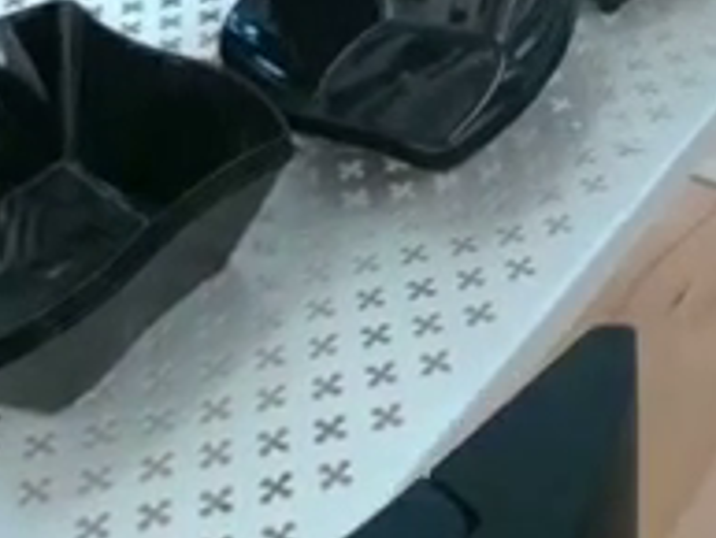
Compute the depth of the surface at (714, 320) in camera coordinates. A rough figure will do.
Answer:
0.43m
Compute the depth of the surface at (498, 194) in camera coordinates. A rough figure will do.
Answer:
0.29m
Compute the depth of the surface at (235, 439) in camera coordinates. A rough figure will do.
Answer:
0.25m
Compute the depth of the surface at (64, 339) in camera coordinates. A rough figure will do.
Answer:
0.24m
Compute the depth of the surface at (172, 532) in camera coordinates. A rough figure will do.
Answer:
0.24m
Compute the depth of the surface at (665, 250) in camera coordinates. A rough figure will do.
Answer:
0.45m
